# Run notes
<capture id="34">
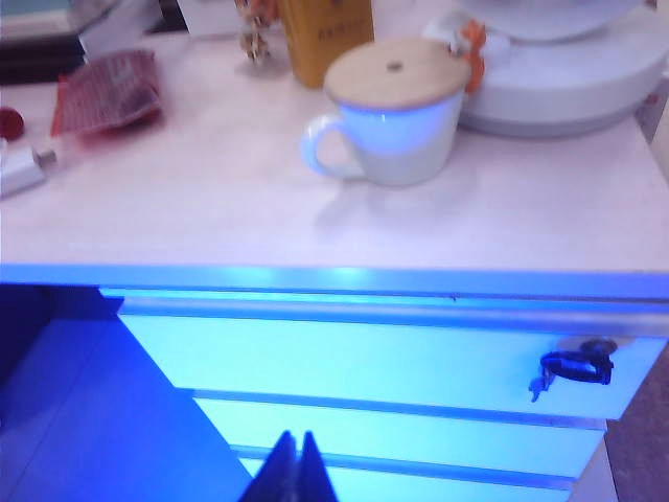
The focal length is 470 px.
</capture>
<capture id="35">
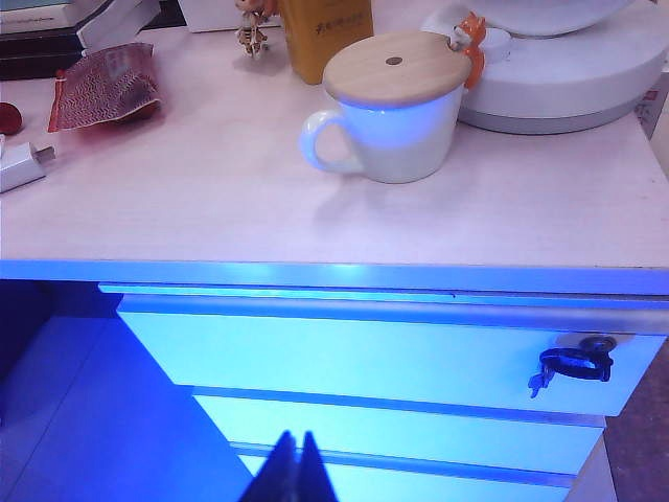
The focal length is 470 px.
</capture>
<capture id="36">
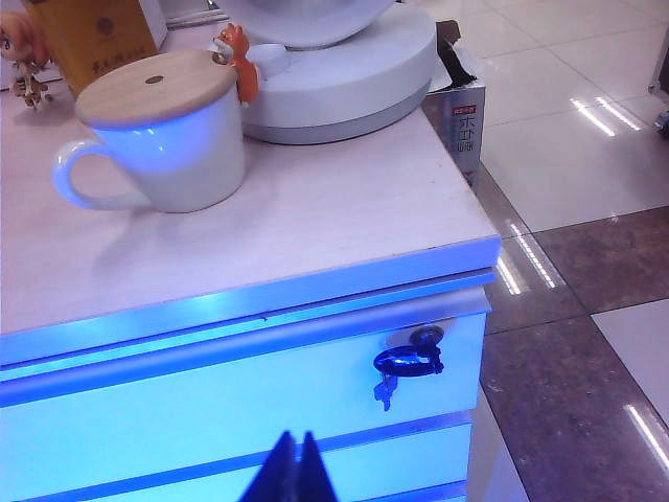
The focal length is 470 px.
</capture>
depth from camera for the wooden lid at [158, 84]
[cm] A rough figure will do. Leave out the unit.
30

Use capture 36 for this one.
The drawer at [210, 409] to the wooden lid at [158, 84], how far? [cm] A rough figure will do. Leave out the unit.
23

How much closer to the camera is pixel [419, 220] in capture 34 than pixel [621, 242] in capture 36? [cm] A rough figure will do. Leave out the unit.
97

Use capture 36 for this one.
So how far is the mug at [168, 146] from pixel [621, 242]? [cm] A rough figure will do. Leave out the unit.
135

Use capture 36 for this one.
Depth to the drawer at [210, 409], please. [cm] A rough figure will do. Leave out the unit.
35

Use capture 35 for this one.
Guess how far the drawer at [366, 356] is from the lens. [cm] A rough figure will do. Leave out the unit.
40

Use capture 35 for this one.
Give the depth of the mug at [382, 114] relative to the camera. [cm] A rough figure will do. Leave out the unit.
32

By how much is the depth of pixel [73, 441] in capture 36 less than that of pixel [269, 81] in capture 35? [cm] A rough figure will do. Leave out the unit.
18

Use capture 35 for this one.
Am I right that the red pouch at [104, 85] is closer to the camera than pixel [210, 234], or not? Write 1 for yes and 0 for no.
0

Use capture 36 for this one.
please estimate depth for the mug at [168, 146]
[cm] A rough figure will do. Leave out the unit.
29

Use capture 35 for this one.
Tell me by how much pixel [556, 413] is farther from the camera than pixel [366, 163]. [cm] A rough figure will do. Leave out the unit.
8

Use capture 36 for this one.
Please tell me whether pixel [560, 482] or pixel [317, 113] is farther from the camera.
pixel [560, 482]

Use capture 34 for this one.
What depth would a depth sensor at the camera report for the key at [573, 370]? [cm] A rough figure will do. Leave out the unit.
34

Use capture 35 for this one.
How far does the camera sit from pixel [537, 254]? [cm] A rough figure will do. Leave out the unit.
31

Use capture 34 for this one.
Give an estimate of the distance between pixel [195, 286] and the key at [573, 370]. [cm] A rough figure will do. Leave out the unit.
28

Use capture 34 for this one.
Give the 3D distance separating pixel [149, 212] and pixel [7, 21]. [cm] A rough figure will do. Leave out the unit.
44

